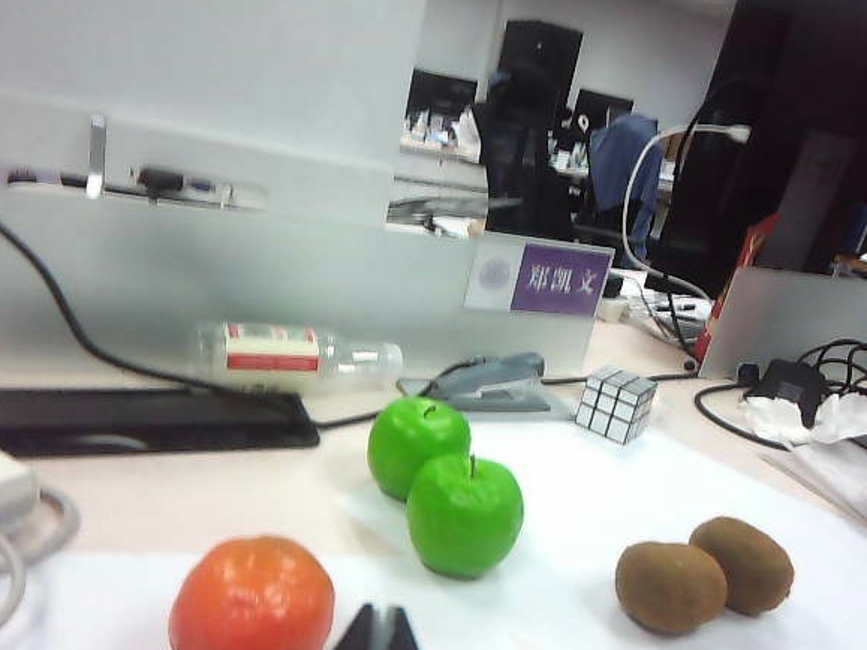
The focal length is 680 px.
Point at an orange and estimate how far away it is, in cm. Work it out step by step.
Pixel: (252, 610)
Endpoints: (171, 612), (333, 612)
Size in pixels = 333 - 171 = 162 px
True size: about 7.5 cm
Distance from the camera = focal length * true size / size in pixels = 680 * 7.5 / 162 = 31.5 cm
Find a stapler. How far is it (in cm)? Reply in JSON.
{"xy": [496, 381], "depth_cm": 70.1}
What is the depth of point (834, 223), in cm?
110.9
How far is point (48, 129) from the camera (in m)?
0.711
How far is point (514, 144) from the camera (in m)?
2.364
